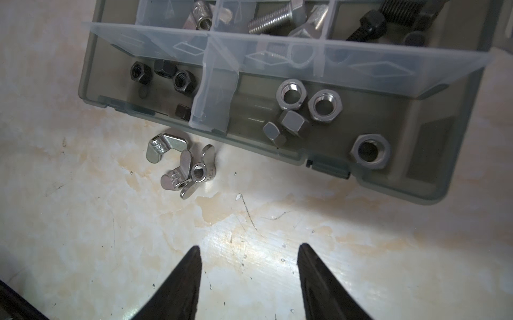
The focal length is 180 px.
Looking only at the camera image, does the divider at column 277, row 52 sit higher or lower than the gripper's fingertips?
higher
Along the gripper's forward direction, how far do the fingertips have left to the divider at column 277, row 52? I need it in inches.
3 in
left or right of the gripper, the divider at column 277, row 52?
right
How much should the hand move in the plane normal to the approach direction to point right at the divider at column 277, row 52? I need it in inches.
right 1 in / up 4 in
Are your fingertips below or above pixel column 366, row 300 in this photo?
above
